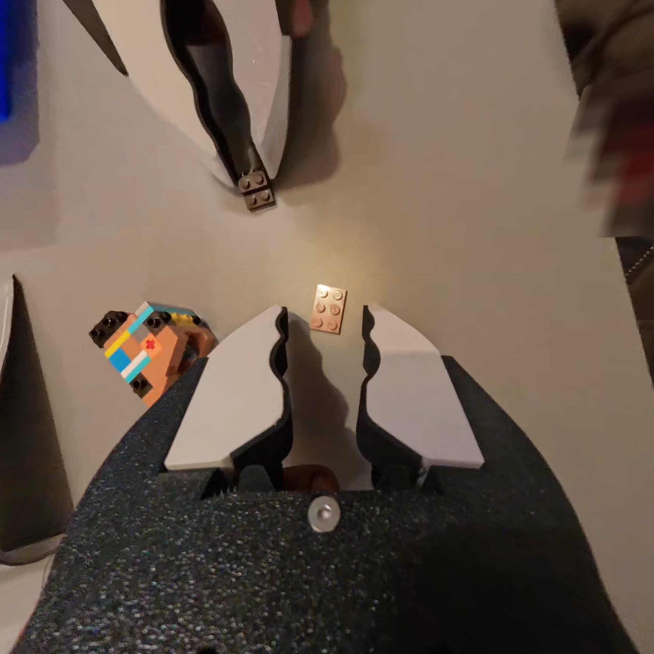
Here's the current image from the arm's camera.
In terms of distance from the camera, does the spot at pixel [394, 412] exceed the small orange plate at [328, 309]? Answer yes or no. no
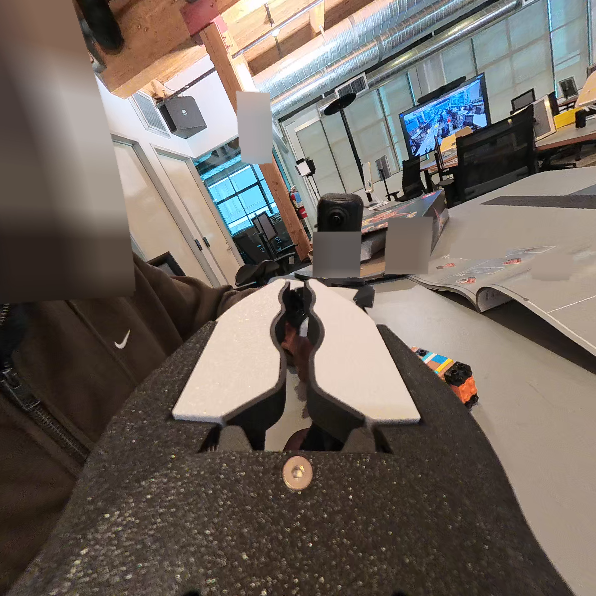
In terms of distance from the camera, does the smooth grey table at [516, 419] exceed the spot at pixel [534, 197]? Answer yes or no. no
